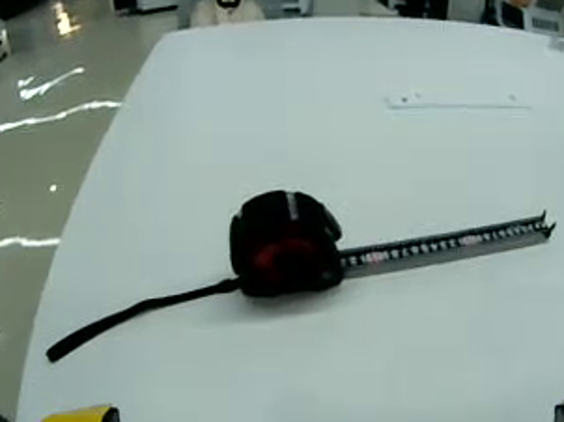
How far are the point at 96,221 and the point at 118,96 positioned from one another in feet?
8.94

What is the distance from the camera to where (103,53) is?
3.60 meters

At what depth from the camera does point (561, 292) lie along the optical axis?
11.90 inches

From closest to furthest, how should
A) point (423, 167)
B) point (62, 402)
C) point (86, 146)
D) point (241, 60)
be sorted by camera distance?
point (62, 402) → point (423, 167) → point (241, 60) → point (86, 146)

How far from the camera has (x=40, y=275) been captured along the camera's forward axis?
151.8 centimetres

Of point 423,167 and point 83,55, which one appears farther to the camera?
point 83,55

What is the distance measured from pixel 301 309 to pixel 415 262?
0.367ft

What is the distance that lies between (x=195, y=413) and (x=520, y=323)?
0.27 meters

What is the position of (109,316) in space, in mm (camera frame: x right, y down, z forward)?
(-156, 91, 321)

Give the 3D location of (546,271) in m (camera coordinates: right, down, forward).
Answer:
(0.257, 0.060, 0.324)

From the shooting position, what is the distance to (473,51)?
32.87 inches

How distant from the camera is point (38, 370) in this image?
0.28 meters

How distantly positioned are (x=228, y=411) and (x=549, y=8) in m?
3.54

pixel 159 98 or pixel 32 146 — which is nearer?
pixel 159 98

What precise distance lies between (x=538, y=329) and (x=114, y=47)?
4381 millimetres

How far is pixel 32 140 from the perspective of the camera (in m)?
2.41

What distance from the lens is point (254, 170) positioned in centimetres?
46.9

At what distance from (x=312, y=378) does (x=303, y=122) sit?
377mm

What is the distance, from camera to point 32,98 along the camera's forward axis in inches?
118.41

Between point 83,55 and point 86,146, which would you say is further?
point 83,55

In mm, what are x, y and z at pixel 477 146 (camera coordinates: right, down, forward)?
(268, -92, 497)

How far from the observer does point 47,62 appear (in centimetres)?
361.6

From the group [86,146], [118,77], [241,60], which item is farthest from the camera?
[118,77]
